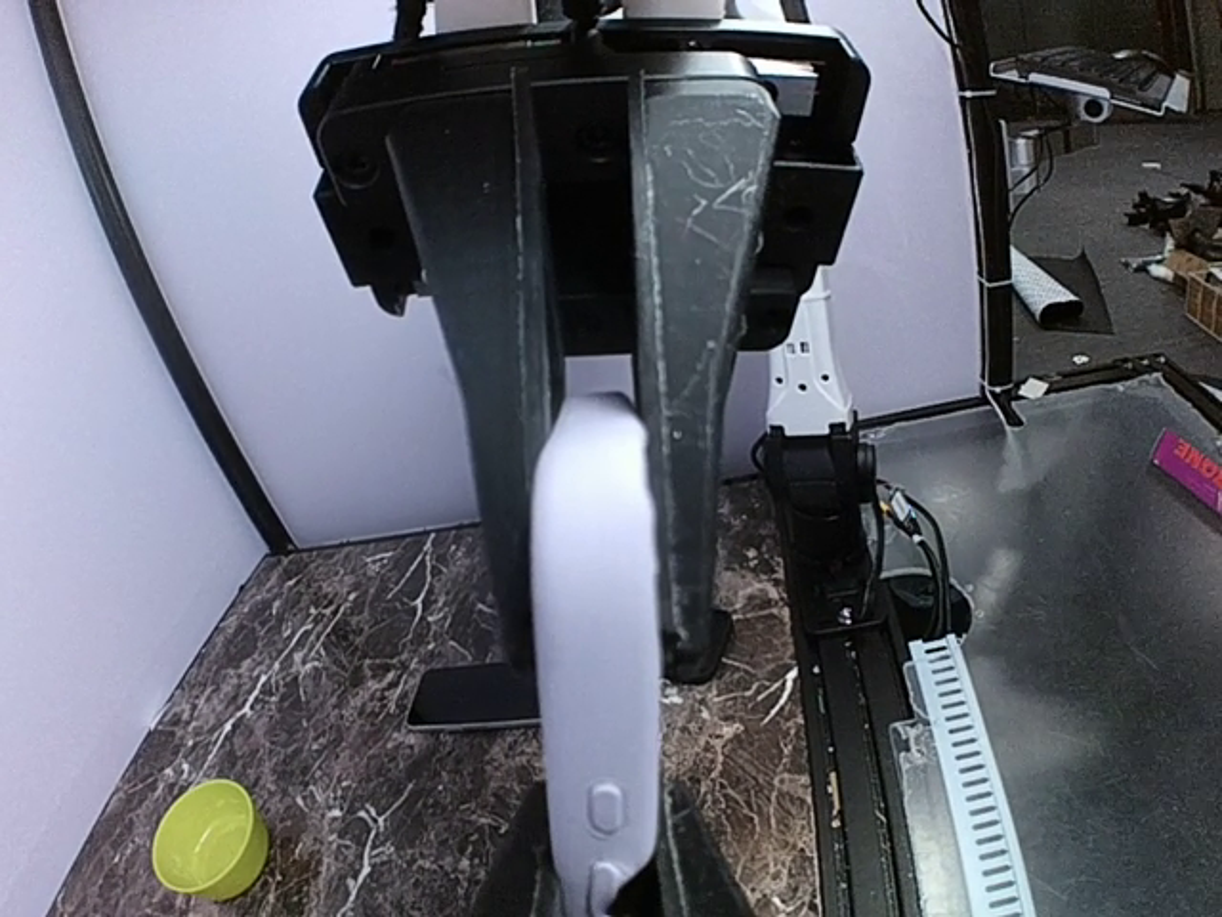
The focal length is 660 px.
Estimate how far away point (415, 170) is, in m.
0.084
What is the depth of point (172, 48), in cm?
56.3
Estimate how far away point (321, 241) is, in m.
0.686
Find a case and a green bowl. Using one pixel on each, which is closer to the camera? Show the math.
Case: pixel (598, 650), depth ~ 5.9 cm
Green bowl: pixel (210, 839), depth ~ 43.8 cm
Comparison: 5.9 < 43.8
Closer: case
